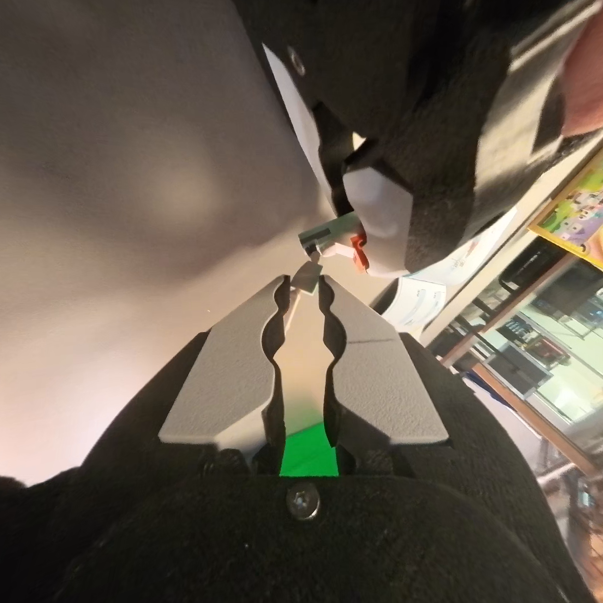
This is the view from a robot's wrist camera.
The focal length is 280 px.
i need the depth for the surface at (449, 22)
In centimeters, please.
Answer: 3.1
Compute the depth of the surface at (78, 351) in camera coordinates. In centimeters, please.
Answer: 14.0
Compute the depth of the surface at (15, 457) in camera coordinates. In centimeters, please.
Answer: 16.5
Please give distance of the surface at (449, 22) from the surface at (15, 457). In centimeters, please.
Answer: 25.6
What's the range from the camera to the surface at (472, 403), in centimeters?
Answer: 7.1
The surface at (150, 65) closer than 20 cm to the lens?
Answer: yes
